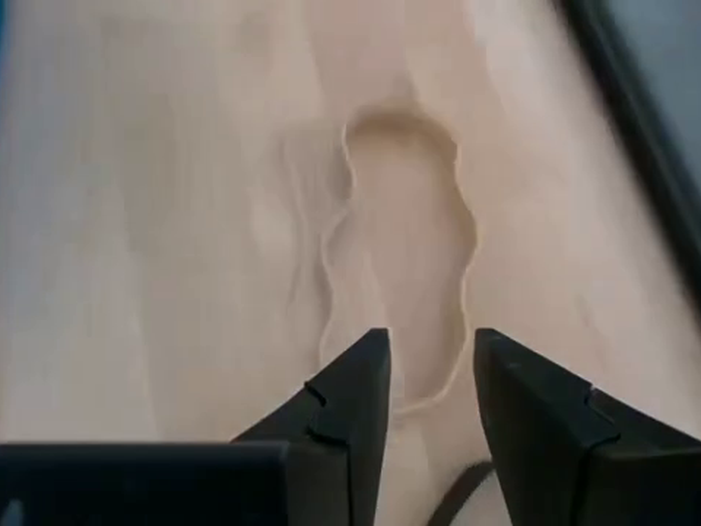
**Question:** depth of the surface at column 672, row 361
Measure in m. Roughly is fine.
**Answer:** about 0.22 m

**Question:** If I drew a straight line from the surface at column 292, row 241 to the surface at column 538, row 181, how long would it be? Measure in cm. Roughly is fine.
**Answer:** about 13 cm

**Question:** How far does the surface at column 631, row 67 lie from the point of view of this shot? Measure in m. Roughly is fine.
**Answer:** about 0.27 m

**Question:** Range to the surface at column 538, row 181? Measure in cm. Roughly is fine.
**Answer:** about 24 cm

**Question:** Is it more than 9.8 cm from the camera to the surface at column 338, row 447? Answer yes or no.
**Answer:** no

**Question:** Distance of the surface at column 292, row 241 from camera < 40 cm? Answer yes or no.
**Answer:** yes

